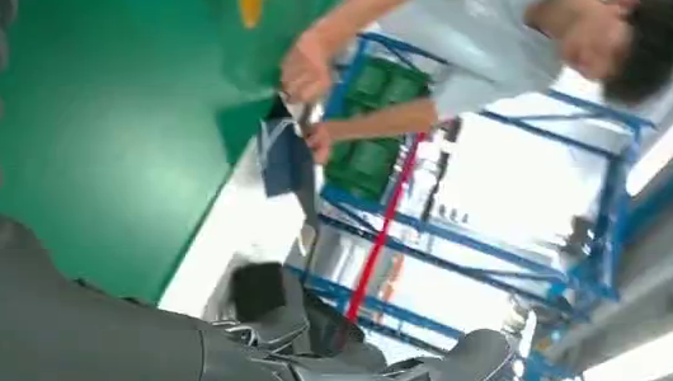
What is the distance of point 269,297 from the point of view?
3.553 ft

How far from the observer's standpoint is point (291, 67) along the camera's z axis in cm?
90.9

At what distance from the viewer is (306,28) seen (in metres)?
1.00

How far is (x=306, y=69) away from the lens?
0.91m
